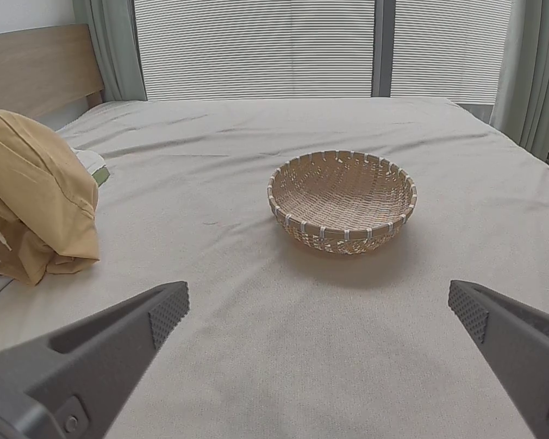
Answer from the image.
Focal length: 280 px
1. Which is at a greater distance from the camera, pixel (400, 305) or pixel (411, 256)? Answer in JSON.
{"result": "pixel (411, 256)"}
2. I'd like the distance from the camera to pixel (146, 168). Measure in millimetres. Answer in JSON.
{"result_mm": 794}
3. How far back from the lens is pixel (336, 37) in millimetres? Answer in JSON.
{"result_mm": 1248}
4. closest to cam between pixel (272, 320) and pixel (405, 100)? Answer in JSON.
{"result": "pixel (272, 320)"}
